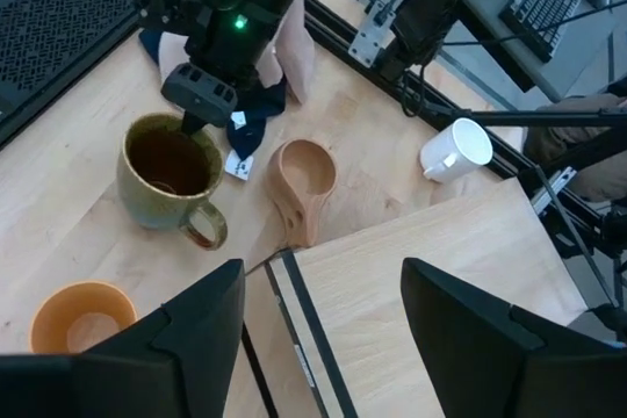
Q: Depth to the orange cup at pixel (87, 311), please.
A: Approximately 0.378 meters.
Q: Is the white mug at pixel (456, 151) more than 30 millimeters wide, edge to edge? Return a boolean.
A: true
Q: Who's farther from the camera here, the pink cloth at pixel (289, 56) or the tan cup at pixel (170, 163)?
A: The pink cloth is deeper.
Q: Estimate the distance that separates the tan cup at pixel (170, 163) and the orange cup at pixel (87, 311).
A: About 0.180 meters apart.
